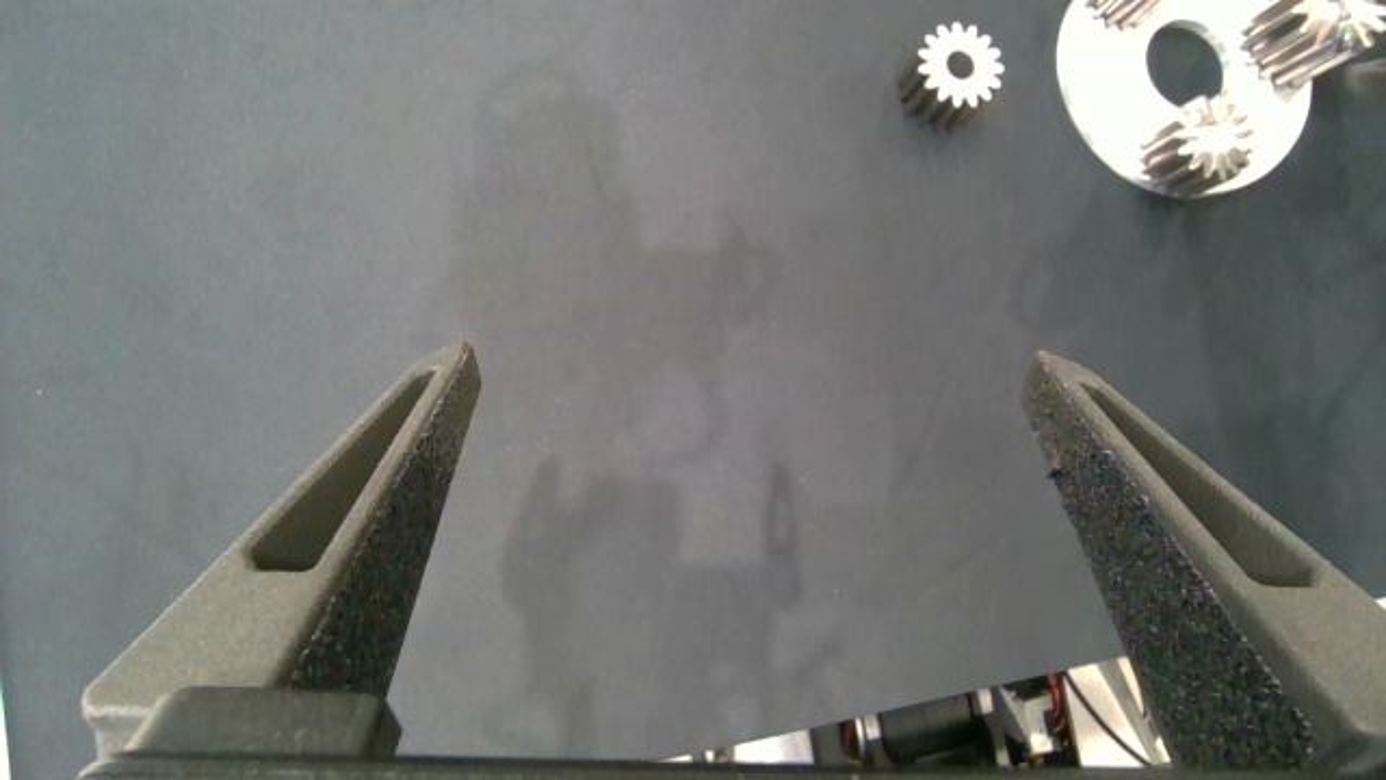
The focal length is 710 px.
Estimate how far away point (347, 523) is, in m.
0.082
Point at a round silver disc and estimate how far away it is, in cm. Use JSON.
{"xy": [1122, 111], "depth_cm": 36.9}
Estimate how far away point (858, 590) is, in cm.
33.2
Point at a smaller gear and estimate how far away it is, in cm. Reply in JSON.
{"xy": [949, 79], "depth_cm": 33.6}
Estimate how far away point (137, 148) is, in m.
0.316
